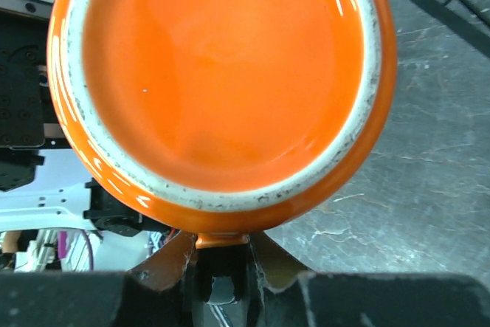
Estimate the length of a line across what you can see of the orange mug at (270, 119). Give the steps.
Actual size ≈ 9.4 cm
Endpoints: (59, 119), (385, 119)
Size in the image = 385 - 59 = 326 px
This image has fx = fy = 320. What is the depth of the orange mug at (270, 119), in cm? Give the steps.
Distance from the camera = focal length * actual size / size in the image = 320 * 9.4 / 326 = 9.2 cm
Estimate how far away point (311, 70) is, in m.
0.097
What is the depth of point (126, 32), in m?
0.095
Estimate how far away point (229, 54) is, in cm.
9.9
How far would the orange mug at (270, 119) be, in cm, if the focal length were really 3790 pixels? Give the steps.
Distance from the camera = focal length * actual size / size in the image = 3790 * 9.4 / 326 = 109.3 cm
